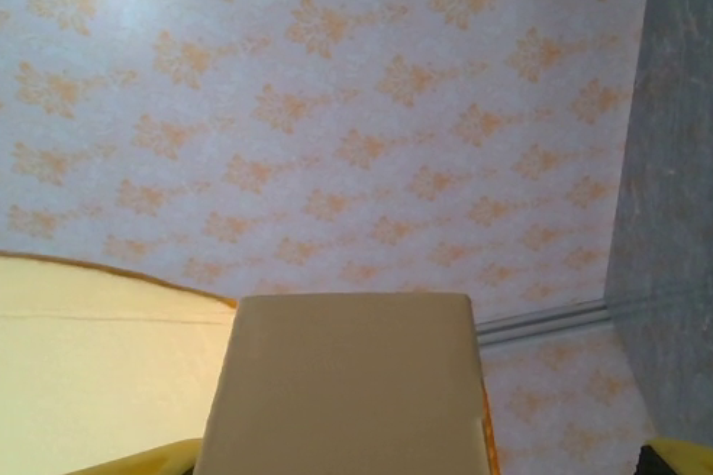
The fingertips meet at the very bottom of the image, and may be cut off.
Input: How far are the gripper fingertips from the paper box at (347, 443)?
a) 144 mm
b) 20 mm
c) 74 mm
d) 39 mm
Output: b)
